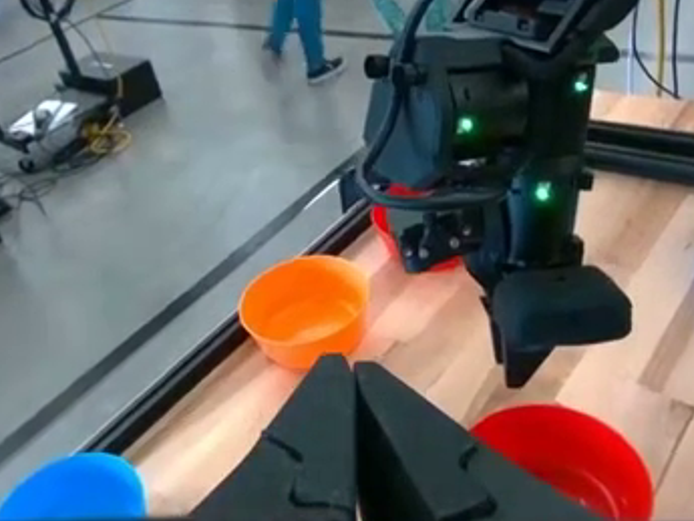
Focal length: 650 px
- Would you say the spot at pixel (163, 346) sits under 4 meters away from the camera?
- yep
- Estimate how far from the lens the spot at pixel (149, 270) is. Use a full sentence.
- The spot at pixel (149, 270) appears at a camera distance of 2313 millimeters.
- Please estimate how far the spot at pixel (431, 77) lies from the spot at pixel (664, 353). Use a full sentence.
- In the real scene, the spot at pixel (431, 77) and the spot at pixel (664, 353) are separated by 339 millimeters, point to point.
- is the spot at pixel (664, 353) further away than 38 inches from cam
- nope
